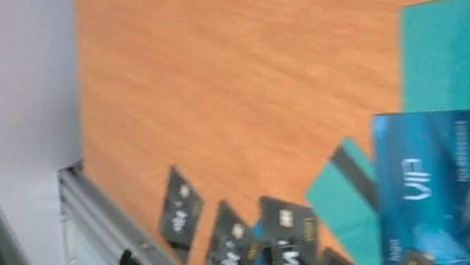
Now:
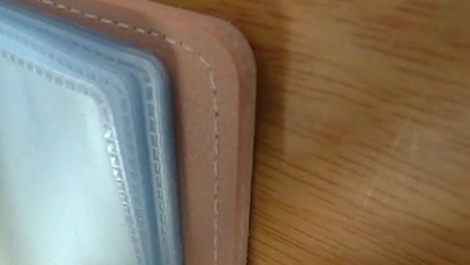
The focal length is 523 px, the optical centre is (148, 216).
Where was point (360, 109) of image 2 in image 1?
out of view
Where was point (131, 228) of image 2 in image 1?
out of view
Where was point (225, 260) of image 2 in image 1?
out of view
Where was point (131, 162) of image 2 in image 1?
out of view
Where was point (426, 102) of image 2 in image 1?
out of view
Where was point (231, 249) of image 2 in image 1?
out of view
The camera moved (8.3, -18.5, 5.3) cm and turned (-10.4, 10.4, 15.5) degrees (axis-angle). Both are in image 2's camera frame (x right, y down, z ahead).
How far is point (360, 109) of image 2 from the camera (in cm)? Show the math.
In image 1: out of view, so can't triangulate
Estimated depth ~ 5.0 cm
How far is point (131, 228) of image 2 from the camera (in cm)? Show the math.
In image 1: out of view, so can't triangulate
Estimated depth ~ 7.5 cm
